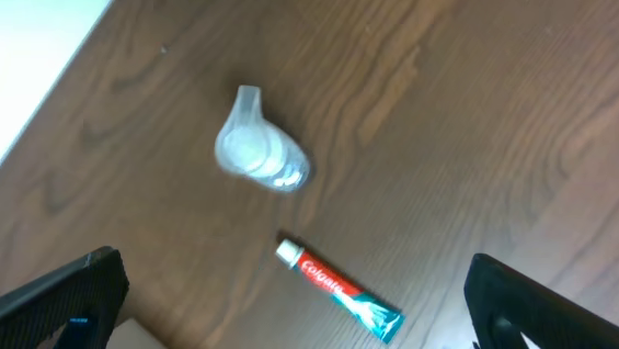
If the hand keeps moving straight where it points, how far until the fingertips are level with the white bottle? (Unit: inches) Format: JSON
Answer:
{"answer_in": 5.6}
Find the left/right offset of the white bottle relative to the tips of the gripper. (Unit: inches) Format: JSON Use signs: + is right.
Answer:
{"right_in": -0.8}
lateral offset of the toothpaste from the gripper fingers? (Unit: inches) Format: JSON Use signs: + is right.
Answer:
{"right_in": 3.5}
